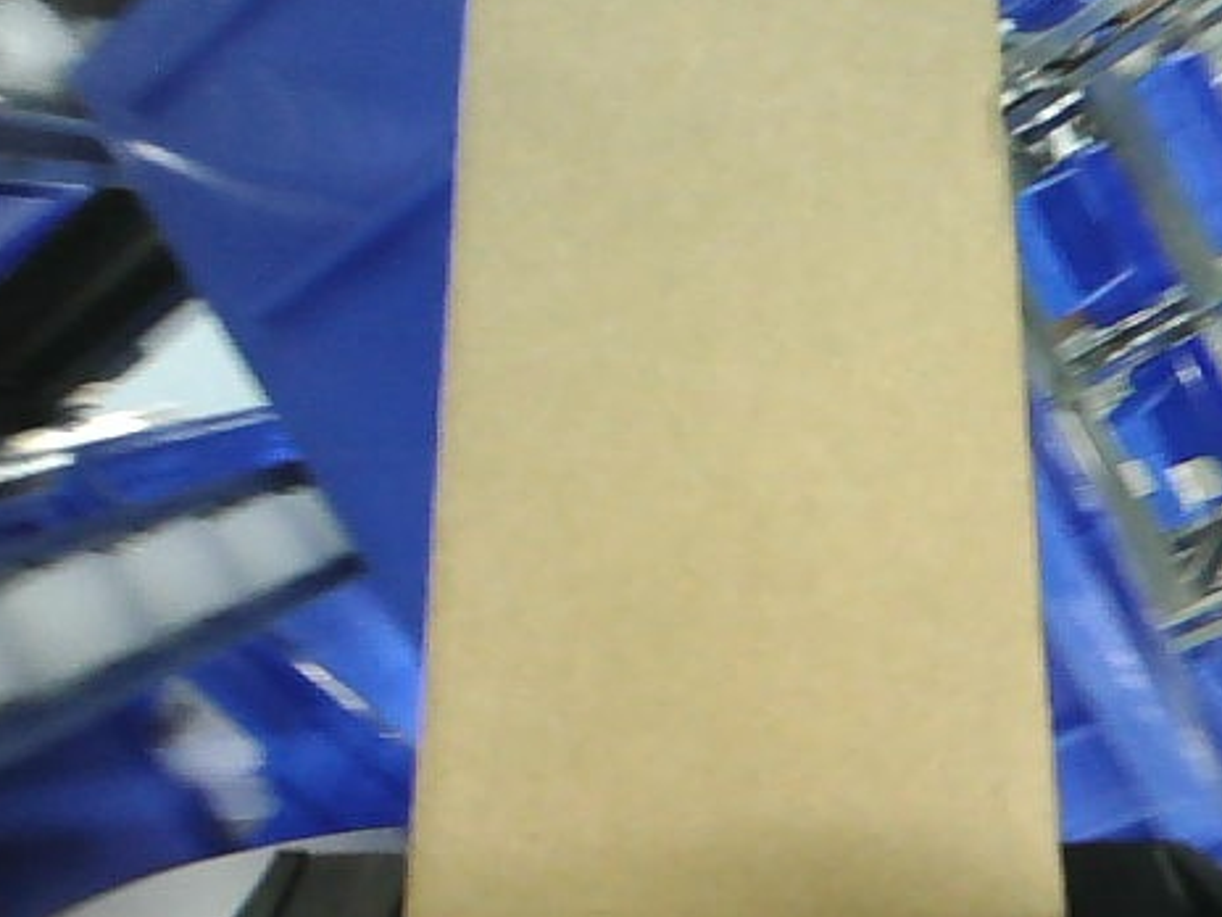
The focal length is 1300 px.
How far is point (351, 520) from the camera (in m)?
0.344
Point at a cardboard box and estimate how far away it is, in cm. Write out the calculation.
Pixel: (733, 596)
Edges: (430, 621), (1041, 621)
Apparent size = 1041 - 430 = 611 px
Real size ≈ 4.6 cm
Depth = focal length × real size / apparent size = 1300 × 4.6 / 611 = 9.8 cm
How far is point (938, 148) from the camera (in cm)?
10.7
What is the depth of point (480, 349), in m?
0.102
